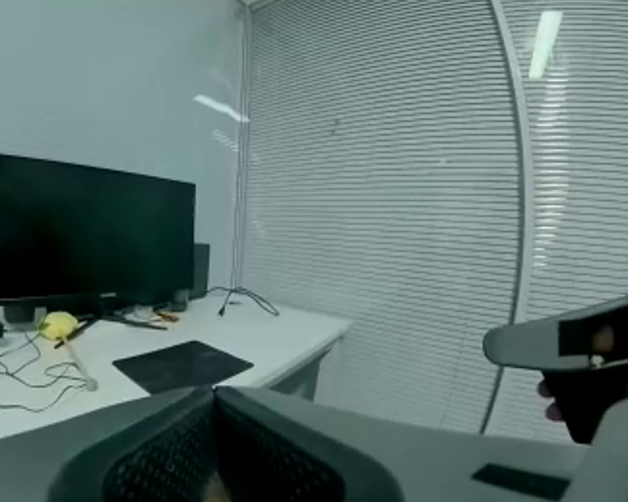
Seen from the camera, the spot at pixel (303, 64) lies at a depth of 50.0 inches.
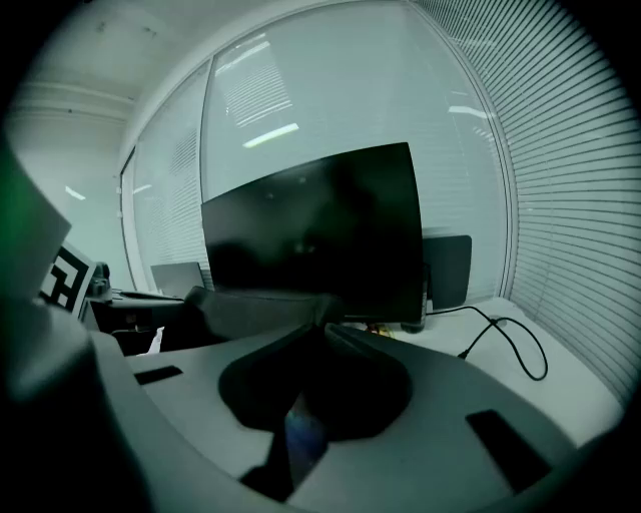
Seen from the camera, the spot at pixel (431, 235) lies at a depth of 16.5 inches.
